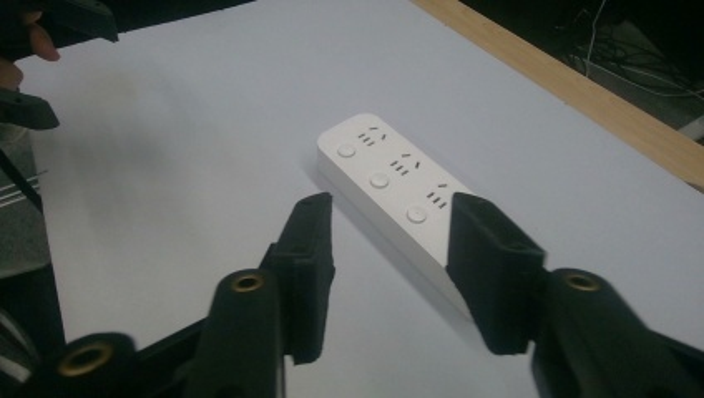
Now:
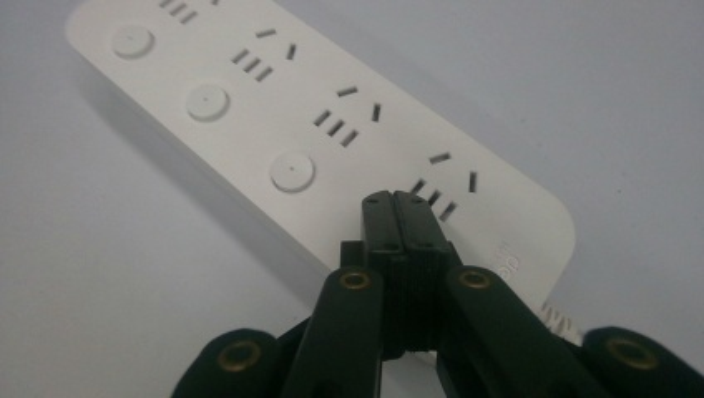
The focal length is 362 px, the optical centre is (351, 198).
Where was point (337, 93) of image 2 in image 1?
[438, 186]
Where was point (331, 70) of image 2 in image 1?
[435, 175]
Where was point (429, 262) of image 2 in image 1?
on the gripper
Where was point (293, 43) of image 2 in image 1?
[418, 161]
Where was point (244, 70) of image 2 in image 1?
[396, 169]
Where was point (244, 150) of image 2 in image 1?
[396, 202]
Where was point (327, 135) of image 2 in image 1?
[433, 202]
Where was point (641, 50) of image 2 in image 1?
[596, 190]
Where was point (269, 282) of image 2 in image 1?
[392, 269]
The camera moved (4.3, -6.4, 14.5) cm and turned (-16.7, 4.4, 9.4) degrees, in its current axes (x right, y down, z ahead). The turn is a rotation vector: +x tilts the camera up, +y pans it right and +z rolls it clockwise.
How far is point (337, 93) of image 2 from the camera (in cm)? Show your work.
Match in image 1: (438, 186)
Lens distortion: small
Without the rotation = (438, 186) rotated by (16.7, -4.4, -9.4) degrees = (401, 65)
Shift in x = 401 - 337 = 64 px
Pixels from centre = 401 - 351 = 50 px
Depth = (focal length * move right - pixels from centre * move ahead) / shift = (362 * 4.3 - 50 * 14.5) / 64 = (1556.6 - 725) / 64 = 831.6 / 64 = 13.0 cm
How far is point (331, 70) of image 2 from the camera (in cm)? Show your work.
Match in image 1: (435, 175)
Lens distortion: small
Without the rotation = (435, 175) rotated by (16.7, -4.4, -9.4) degrees = (397, 53)
Shift in x = 397 - 331 = 66 px
Pixels from centre = 397 - 351 = 46 px
Depth = (focal length * move right - pixels from centre * move ahead) / shift = (362 * 4.3 - 46 * 14.5) / 66 = (1556.6 - 667) / 66 = 889.6 / 66 = 13.5 cm
